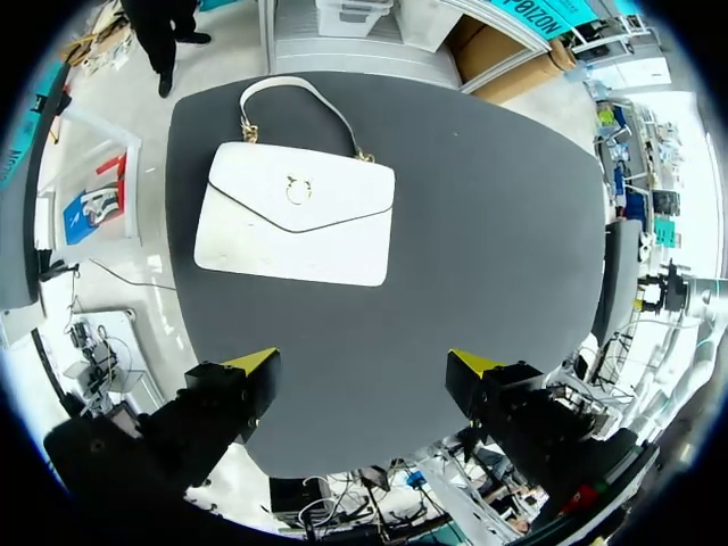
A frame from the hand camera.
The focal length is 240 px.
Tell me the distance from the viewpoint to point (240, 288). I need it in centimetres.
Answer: 26.9 cm
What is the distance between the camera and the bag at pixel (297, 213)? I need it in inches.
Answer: 8.5 in
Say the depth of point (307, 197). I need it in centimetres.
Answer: 21.6 cm
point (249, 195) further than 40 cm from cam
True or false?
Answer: False
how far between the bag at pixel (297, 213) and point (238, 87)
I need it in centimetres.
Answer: 21.8 cm
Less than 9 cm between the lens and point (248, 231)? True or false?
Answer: False
